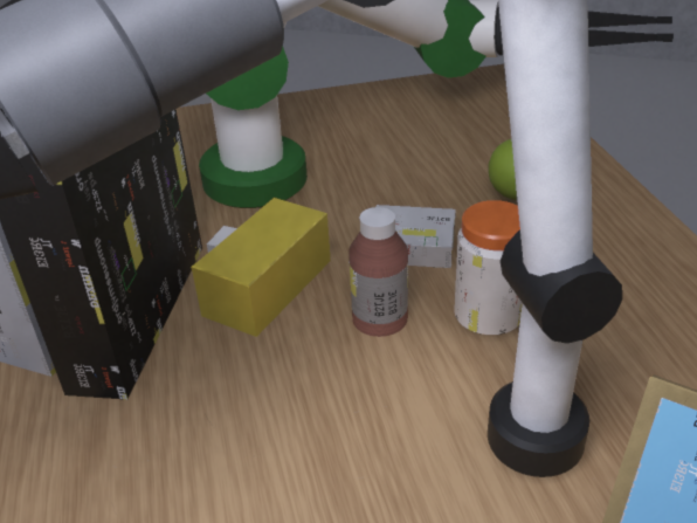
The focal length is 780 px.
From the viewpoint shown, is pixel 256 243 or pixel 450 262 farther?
pixel 450 262

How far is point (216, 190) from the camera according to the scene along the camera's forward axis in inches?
34.61

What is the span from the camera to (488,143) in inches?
38.75

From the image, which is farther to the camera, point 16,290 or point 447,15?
point 447,15

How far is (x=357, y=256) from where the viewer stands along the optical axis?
2.178 feet

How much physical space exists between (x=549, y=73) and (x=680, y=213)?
211.9 centimetres

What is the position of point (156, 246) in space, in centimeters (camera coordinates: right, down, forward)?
(-17.0, -1.3, 69.9)

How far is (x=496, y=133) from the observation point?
1.00m

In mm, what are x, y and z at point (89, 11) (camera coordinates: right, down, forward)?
(-115, -111, 353)

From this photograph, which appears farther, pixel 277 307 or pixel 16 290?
pixel 277 307

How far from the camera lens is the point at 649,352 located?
0.67 metres

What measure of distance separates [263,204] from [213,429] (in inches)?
12.65

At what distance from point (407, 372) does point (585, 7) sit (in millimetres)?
368

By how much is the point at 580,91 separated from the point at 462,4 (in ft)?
1.95

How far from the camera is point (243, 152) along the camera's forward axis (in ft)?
2.84

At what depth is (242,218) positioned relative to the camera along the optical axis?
0.87 metres

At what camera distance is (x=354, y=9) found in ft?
2.80
